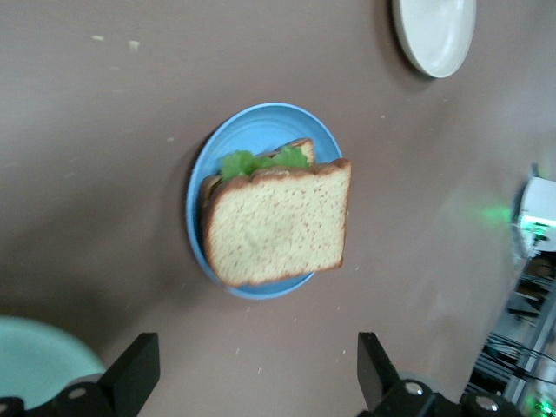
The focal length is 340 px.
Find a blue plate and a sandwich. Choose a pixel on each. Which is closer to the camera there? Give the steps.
Blue plate: at (259, 129), depth ≈ 34.3 cm
Sandwich: at (274, 206), depth ≈ 30.1 cm
Compare the depths: 30.1 < 34.3
Answer: sandwich
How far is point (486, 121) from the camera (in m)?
0.670
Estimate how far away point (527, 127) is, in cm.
82.3
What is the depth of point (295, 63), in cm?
36.4
